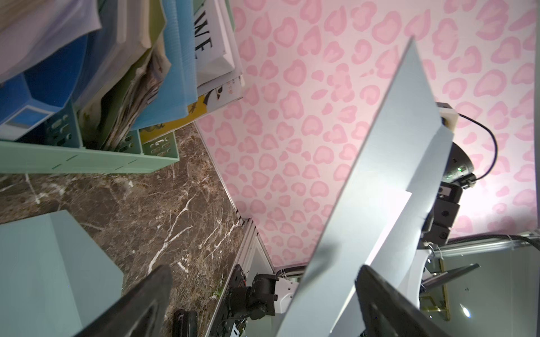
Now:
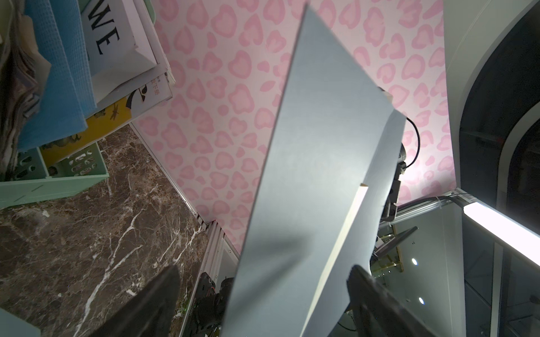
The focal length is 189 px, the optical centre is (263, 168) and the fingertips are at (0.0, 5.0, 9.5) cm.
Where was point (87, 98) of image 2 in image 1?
[191, 92]
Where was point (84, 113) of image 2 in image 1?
[187, 103]
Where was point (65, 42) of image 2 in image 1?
[182, 47]
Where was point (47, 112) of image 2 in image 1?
[159, 101]
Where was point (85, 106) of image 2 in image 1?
[189, 98]
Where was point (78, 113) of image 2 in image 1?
[182, 103]
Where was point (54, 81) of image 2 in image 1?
[170, 77]
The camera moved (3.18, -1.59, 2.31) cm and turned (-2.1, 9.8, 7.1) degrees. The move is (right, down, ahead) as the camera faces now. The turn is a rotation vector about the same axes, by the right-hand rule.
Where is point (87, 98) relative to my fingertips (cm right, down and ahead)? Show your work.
In image 1: (191, 92)
Lens distortion: small
With the camera's turn undone = (191, 92) rotated by (2.1, -9.8, -7.1) degrees = (139, 89)
Parallax in x = 139 - 87 = 52 px
Pixels from centre = 139 - 263 = -124 px
Depth = (focal length * move right - pixels from centre * move ahead) / parallax = (189 * 3.18 - (-124) * 2.31) / 52 = (601.02 - (-286.44)) / 52 = 887.46 / 52 = 17.1 cm
Right of the camera ~ -16.0 cm
Down from the camera ~ -5.9 cm
From the fingertips = (right, down, depth) - fingertips = (-16.0, -5.9, 17.1) - (0.0, 5.0, 9.5) = (-16.0, -10.9, 7.6) cm
Would closing now pinch that exact spot? no
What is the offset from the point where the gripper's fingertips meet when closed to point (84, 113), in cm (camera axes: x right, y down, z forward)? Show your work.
In image 1: (187, 103)
Lens distortion: small
With the camera's turn undone = (187, 103) rotated by (2.1, -9.8, -7.1) degrees = (136, 102)
Parallax in x = 136 - 84 = 52 px
Pixels from centre = 136 - 263 = -127 px
Depth = (focal length * move right - pixels from centre * move ahead) / parallax = (189 * 3.18 - (-127) * 2.31) / 52 = (601.02 - (-293.37)) / 52 = 894.39 / 52 = 17.2 cm
Right of the camera ~ -16.3 cm
Down from the camera ~ -4.7 cm
From the fingertips = (right, down, depth) - fingertips = (-16.3, -4.7, 17.2) - (0.0, 5.0, 9.5) = (-16.3, -9.7, 7.7) cm
Would closing now pinch that exact spot? no
